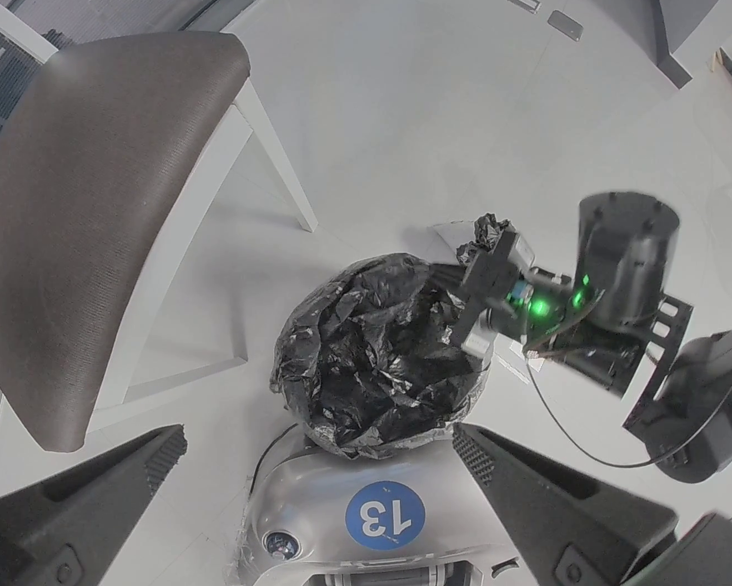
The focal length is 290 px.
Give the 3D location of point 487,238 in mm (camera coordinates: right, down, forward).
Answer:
(195, -86, 448)

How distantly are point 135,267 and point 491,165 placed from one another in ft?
2.286

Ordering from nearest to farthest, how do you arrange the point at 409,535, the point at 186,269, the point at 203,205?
the point at 203,205, the point at 409,535, the point at 186,269

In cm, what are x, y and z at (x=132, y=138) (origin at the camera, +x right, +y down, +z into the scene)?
(-15.6, -11.0, 14.2)

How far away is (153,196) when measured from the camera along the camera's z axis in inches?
5.81

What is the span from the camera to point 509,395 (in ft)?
1.890

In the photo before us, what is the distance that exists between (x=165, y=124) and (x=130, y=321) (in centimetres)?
16.5

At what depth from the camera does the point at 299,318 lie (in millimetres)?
329

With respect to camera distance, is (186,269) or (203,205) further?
(186,269)

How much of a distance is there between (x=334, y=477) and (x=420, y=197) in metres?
0.538

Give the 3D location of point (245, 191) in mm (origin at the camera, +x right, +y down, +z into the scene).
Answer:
(-268, -235, 595)

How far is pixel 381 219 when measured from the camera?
59.8cm

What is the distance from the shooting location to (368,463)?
0.335 m

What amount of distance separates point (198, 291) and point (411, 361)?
48.5 centimetres

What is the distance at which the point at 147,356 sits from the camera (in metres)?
0.557

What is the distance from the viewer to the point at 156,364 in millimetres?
554

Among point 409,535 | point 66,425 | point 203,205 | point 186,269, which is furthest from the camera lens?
point 186,269

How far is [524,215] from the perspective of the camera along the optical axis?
60.8 centimetres

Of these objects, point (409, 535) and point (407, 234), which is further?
point (407, 234)

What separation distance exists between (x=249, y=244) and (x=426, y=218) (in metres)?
0.384

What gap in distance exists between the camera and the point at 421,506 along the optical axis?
1.002 ft

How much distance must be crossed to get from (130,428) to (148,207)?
723mm
